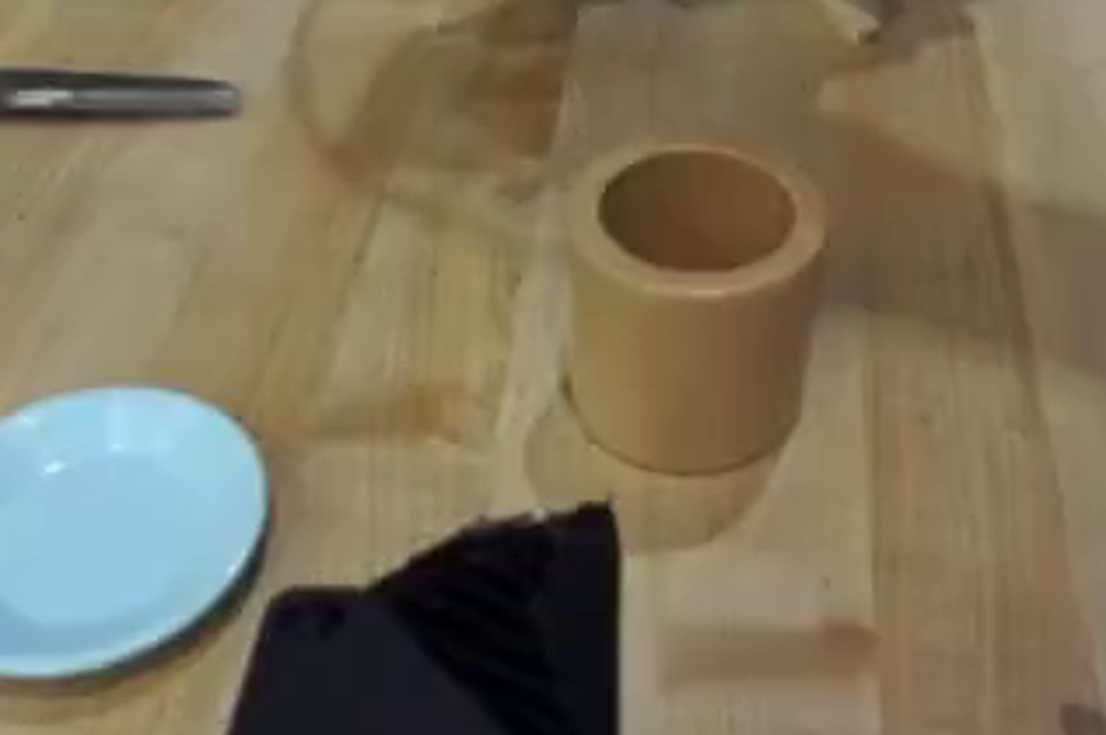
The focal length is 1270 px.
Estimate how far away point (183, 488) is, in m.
0.291
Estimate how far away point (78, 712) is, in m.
0.259
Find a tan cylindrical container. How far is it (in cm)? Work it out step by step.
Location: (698, 225)
Opposite edges: (696, 145), (696, 470)
Size in the image = 470 − 145 = 325 px
Real size ≈ 7.6 cm
Distance = focal length × real size ÷ size in the image = 1270 × 7.6 ÷ 325 = 29.7 cm
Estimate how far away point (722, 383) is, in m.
0.283
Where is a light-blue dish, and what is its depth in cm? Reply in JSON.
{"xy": [78, 537], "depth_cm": 28.4}
